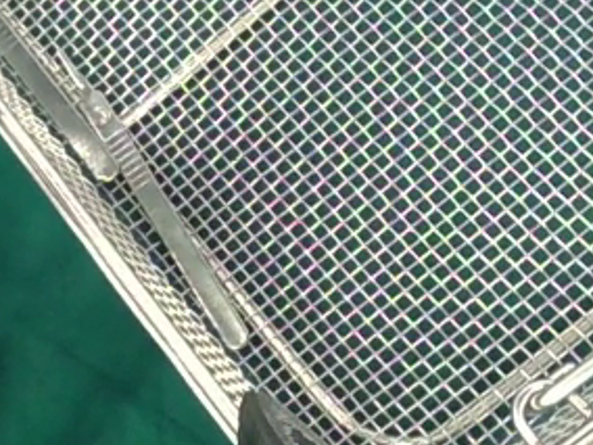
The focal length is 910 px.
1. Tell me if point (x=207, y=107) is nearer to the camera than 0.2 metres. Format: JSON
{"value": false}
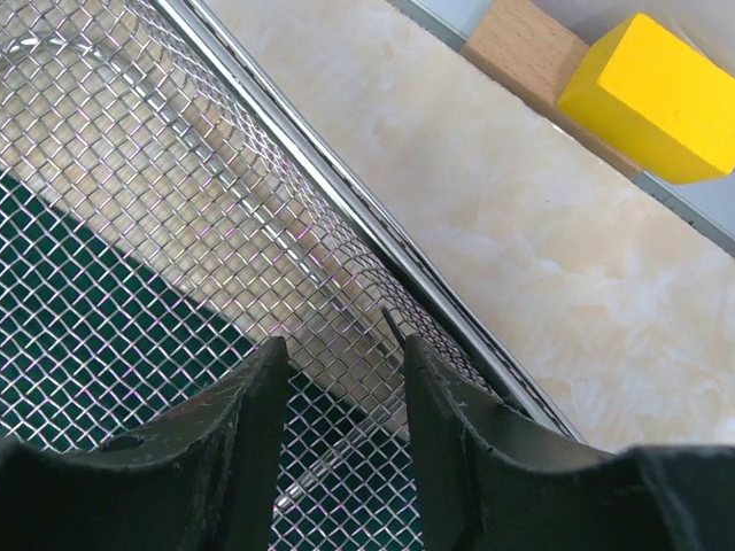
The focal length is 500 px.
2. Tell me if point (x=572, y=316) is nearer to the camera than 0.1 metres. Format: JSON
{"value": false}
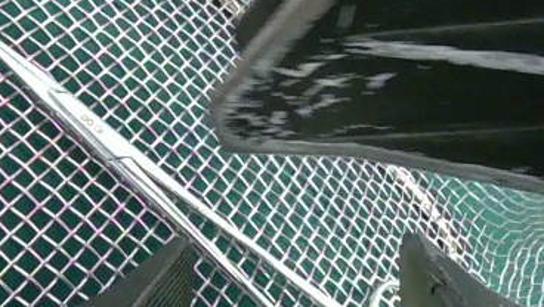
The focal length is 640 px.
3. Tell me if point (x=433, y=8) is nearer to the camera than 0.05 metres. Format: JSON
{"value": false}
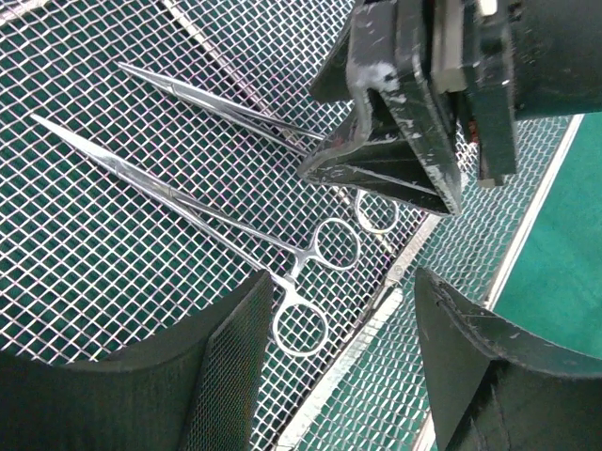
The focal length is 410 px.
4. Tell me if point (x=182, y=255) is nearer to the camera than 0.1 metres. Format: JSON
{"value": false}
